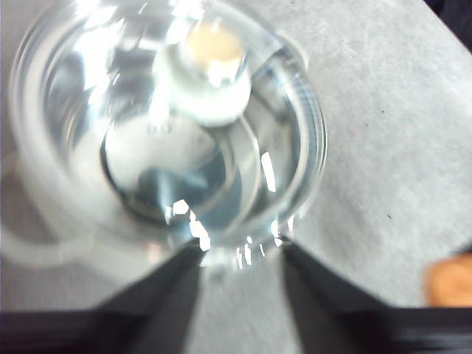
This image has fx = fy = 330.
<question>Find the distance between the lid at (x=170, y=133) and the camera.</question>
<answer>around 34.6cm</answer>
<question>Does the extended centerline of the gripper come within 3.5cm of the lid at (x=170, y=133)? Reply YES or NO.</question>
<answer>NO</answer>
